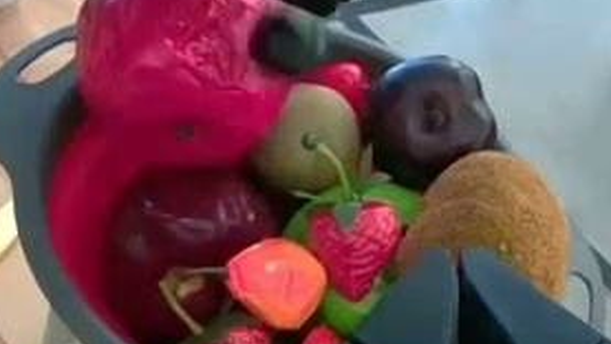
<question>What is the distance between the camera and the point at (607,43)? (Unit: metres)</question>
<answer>2.564</answer>
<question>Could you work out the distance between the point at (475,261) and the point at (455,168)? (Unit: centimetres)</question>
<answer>15.8</answer>
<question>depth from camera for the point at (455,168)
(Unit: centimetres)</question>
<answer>25.4</answer>
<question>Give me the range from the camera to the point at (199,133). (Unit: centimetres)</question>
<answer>25.9</answer>
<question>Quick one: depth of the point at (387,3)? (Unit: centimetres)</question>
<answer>241.2</answer>
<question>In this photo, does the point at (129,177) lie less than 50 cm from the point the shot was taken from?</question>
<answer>Yes.</answer>
